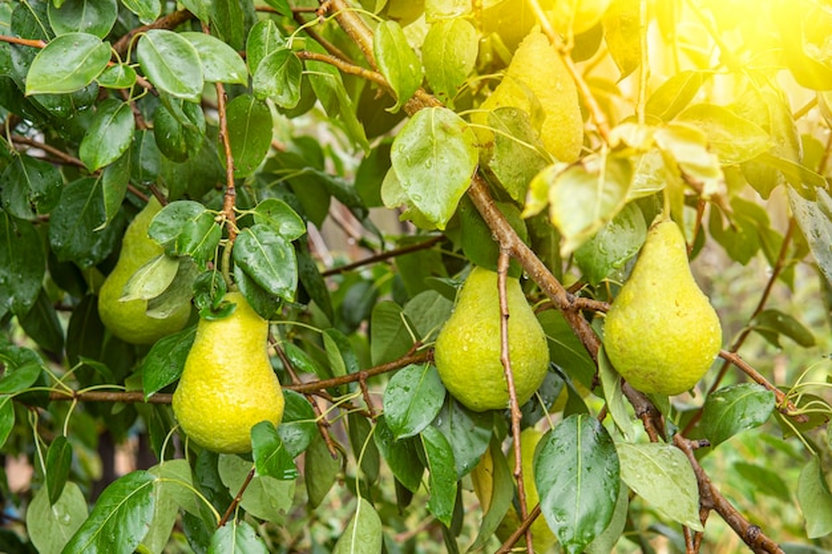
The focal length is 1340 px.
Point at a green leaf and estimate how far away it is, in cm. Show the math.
Location: (435, 162)
Edge pixels: (435, 108), (440, 229)
Apparent size = √((440 − 435)² + (229 − 108)²) = 121 px
Real size ≈ 6.6 cm
Depth = focal length × real size / apparent size = 1340 × 6.6 / 121 = 73.1 cm
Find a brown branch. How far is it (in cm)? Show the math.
Location: (297, 388)
Edge pixels: (49, 399), (432, 359)
Apparent size = √((432 − 49)² + (399 − 359)²) = 385 px
Real size ≈ 25.5 cm
Depth = focal length × real size / apparent size = 1340 × 25.5 / 385 = 88.8 cm
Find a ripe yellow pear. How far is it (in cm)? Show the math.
Location: (662, 319)
Edge pixels: (662, 393), (663, 221)
Apparent size = √((663 − 662)² + (393 − 221)²) = 172 px
Real size ≈ 9.2 cm
Depth = focal length × real size / apparent size = 1340 × 9.2 / 172 = 71.7 cm
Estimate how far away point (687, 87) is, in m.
0.805
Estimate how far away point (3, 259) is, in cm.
95.6
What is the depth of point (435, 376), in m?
0.807
